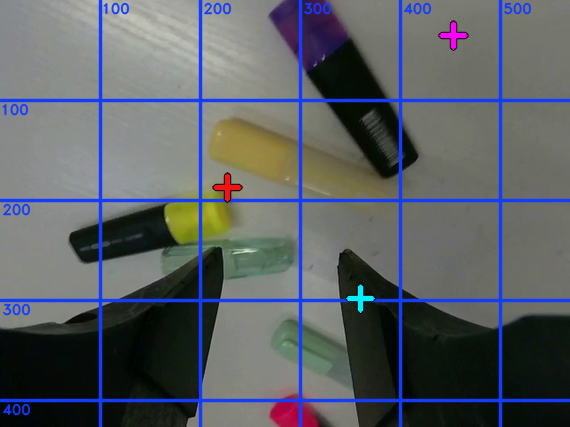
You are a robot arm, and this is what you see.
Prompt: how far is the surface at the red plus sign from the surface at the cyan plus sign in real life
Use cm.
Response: roughly 13.2 cm

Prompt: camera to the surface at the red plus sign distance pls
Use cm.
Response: roughly 21.2 cm

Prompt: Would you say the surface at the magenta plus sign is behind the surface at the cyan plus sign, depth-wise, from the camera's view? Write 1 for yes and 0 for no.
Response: 1

